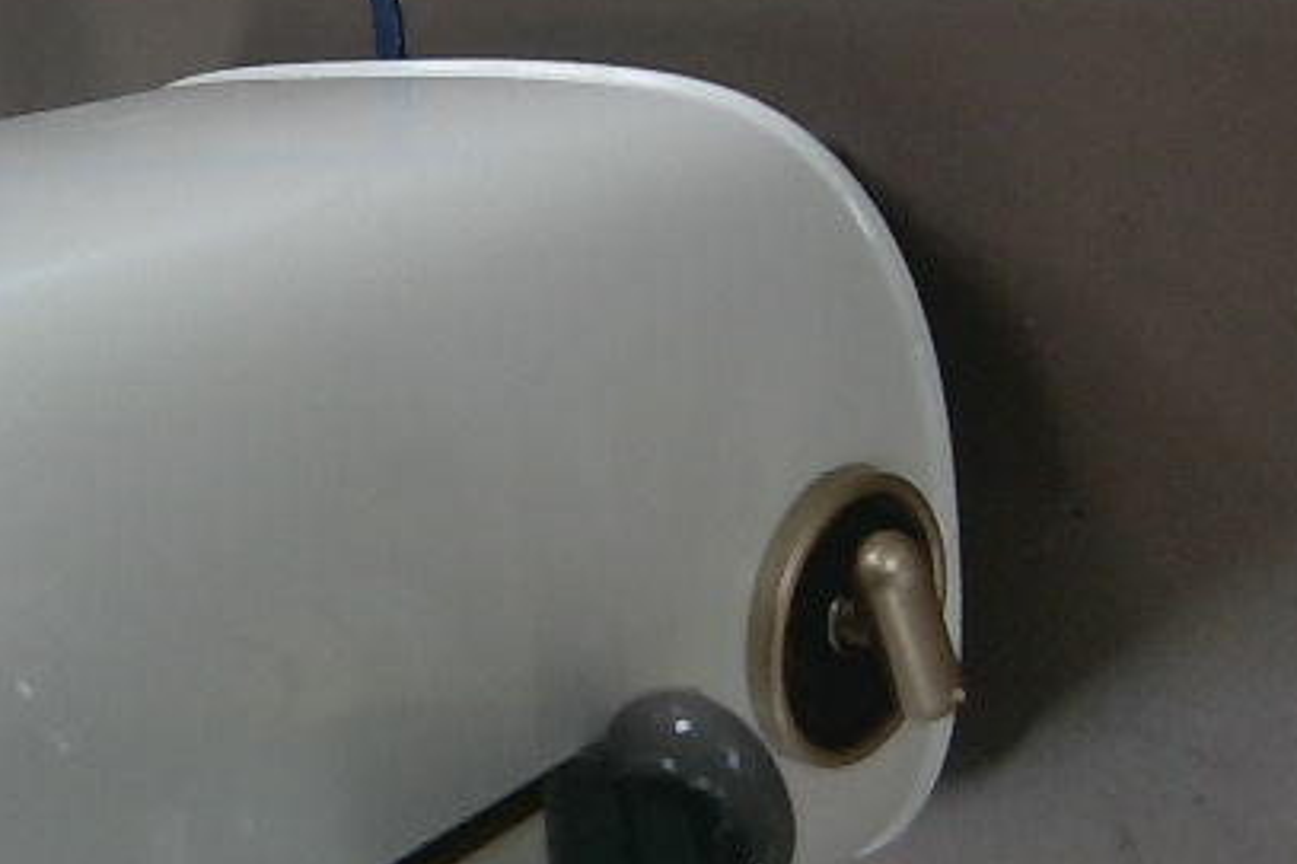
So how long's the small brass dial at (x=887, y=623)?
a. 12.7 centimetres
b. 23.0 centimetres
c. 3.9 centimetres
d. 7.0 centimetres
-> c.
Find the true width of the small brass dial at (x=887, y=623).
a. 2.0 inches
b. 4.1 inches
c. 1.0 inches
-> c.
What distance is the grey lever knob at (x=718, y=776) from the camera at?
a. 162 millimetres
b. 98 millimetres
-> a.
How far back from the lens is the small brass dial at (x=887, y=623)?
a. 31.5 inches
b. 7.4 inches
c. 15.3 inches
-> b.
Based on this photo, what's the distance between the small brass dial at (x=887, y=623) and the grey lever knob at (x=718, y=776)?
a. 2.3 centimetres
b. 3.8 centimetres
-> b.
